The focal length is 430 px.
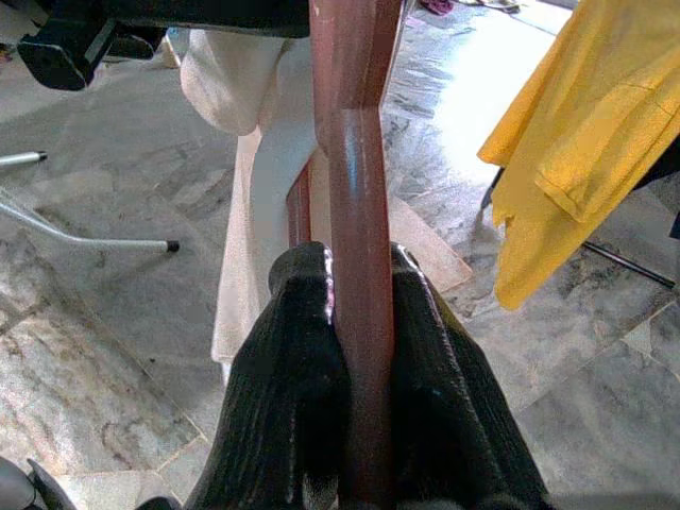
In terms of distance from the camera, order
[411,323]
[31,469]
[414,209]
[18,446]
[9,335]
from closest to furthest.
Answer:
1. [411,323]
2. [31,469]
3. [18,446]
4. [9,335]
5. [414,209]

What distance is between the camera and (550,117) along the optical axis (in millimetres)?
697

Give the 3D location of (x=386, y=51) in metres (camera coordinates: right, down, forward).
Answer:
(0.007, -0.029, 0.061)

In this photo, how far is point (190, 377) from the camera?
823 mm

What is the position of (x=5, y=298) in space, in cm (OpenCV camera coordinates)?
(-71.1, 10.1, 89.9)

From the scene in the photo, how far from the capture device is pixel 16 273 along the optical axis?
3.080ft

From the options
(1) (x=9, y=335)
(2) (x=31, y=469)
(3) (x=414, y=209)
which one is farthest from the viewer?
(3) (x=414, y=209)

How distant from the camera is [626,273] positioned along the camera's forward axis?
3.562 ft

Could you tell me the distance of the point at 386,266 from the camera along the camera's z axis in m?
0.062

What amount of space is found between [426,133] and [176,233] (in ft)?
2.853

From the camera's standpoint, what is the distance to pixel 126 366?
0.826m

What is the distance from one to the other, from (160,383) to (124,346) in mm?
115

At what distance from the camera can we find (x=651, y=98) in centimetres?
48.9

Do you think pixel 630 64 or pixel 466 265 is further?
pixel 466 265

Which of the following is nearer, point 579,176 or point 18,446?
point 579,176

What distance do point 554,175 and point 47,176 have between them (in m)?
1.222

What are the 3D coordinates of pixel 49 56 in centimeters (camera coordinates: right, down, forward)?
(-8.5, -5.7, 12.4)

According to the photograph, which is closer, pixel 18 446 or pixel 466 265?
pixel 18 446

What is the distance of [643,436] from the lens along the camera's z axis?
0.819m

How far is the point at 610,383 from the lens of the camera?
34.81 inches

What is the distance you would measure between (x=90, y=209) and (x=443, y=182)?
966 mm

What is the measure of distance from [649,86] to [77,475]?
0.992 metres

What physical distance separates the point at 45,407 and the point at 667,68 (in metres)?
1.063
